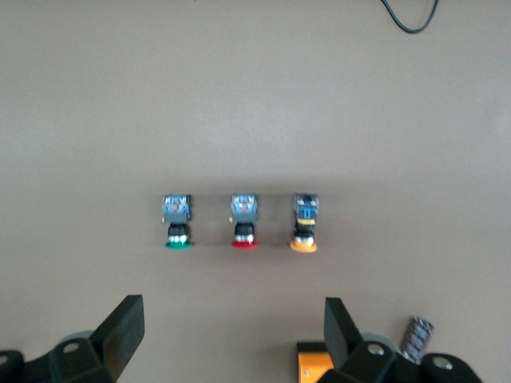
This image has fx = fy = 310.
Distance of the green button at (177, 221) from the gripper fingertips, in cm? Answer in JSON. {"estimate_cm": 29.3}
